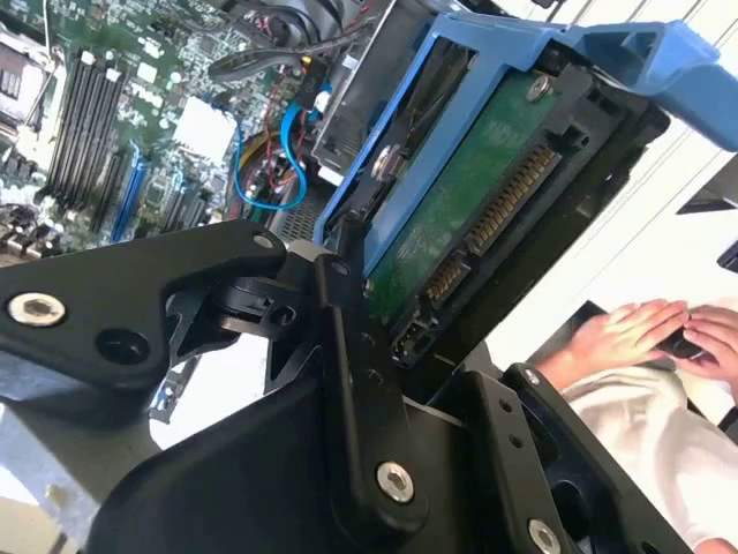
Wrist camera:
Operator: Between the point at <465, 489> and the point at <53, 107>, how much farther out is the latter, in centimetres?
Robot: Estimated 31.3 cm.
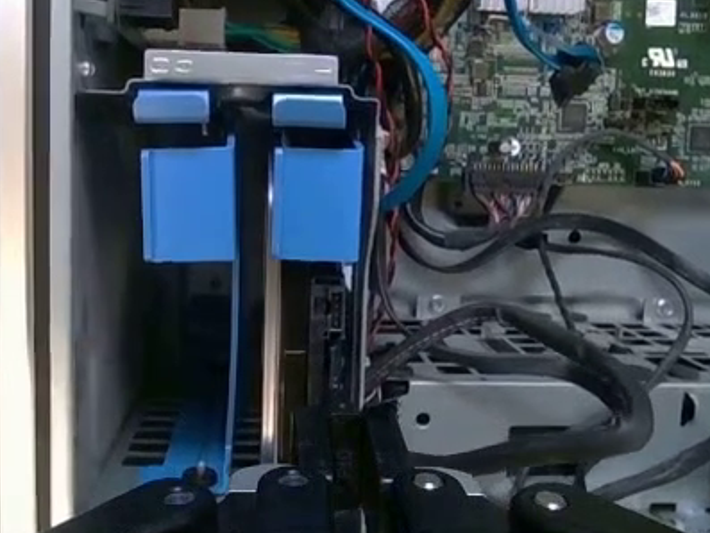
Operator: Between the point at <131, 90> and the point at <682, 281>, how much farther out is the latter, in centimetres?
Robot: Estimated 18.3 cm.
